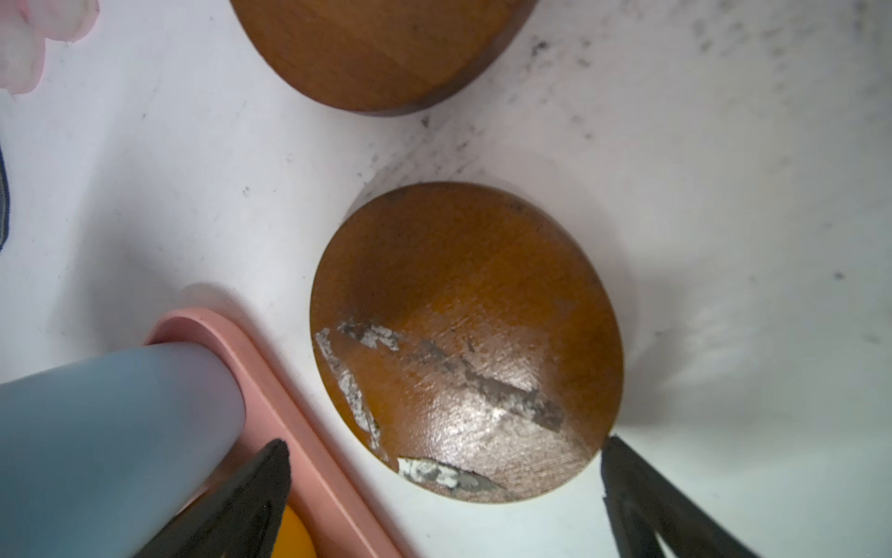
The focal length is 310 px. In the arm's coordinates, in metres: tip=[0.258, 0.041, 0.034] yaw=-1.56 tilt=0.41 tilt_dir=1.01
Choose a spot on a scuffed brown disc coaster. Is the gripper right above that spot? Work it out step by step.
Scuffed brown disc coaster: at (462, 322)
Where the gripper would land: (455, 433)
Error right in the image ≈ 0.002 m
Error up in the image ≈ 0.037 m
Image right, in the arm's axes = (cos(yaw), sin(yaw)) = (cos(-1.56), sin(-1.56)) = (0.011, -1.000)
Image up, in the arm's axes = (-sin(yaw), cos(yaw)) = (1.000, 0.011)
Move = error right * image right + error up * image up = 0.002 * (0.011, -1.000) + 0.037 * (1.000, 0.011) = (0.037, -0.002) m
Target = tip + move = (0.258, 0.041) + (0.037, -0.002) = (0.295, 0.039) m
Distance to move = sqrt(0.037^2 + (-0.002)^2) = 0.037 m
Lined up (within 0.02 m)? 0.037 >= 0.02, so no
